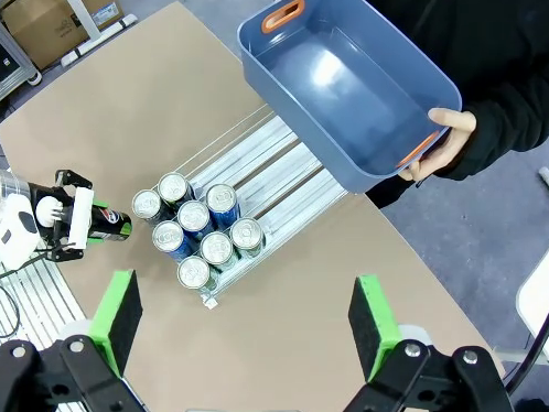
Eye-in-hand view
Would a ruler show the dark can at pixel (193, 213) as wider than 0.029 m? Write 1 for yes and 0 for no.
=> 1
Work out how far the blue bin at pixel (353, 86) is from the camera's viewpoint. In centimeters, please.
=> That's 58.5 cm.
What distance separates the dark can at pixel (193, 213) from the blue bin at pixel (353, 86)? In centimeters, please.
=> My estimate is 32.4 cm.
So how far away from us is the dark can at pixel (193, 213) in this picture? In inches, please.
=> It's 25.1 in away.
